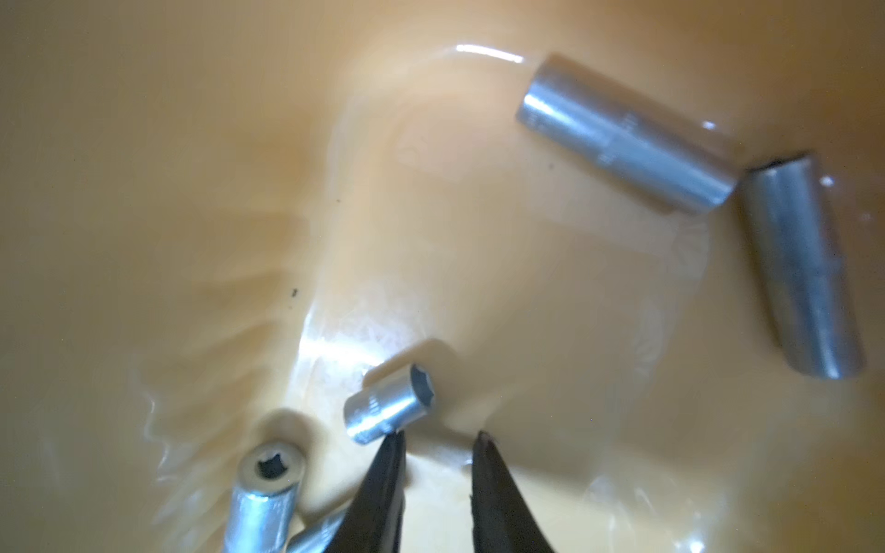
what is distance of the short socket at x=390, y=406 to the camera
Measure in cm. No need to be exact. 9cm.
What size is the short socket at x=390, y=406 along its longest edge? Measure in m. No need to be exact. 0.03m.
